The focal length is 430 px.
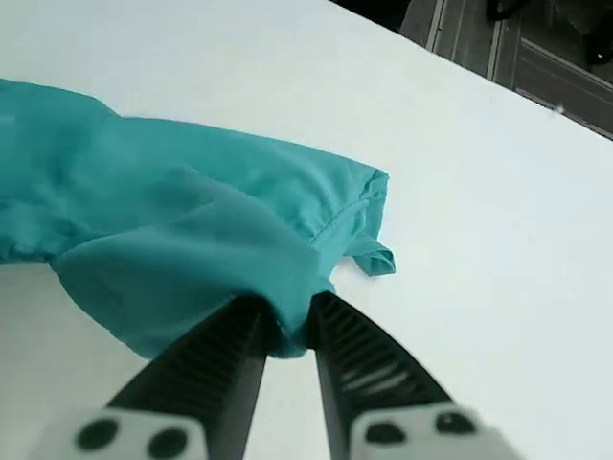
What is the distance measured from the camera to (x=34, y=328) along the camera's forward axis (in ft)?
0.86

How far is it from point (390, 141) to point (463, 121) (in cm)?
8.5

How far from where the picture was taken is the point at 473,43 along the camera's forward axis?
1.42m

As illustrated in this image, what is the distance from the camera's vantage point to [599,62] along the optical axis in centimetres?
155.1

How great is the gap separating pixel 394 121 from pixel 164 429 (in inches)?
14.09

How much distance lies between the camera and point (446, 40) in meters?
1.38

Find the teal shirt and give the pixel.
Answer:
(173,220)

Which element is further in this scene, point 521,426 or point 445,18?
point 445,18

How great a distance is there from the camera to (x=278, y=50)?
377mm

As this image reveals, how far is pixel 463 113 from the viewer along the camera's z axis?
418 mm

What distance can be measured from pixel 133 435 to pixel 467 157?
388mm

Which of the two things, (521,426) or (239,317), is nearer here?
(239,317)

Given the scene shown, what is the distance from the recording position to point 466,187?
0.39 meters

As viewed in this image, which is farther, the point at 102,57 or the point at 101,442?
the point at 102,57

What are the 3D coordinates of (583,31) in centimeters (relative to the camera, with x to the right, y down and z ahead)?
(99.4, -74.0, 160.1)

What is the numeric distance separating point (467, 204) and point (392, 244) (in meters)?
0.09

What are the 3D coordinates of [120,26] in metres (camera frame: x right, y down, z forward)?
(-0.154, -0.160, 0.341)

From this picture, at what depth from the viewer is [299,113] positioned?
1.197ft
